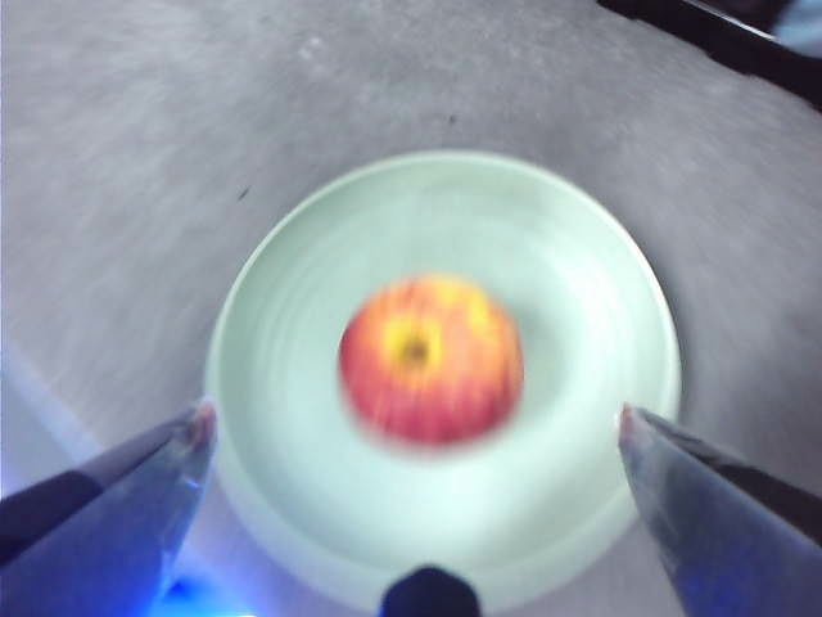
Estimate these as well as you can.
(1) The camera defines the axes x right, y down, z forward. What's the position of the apple relative to it in metres?
Solution: (0.003, 0.015, 0.201)
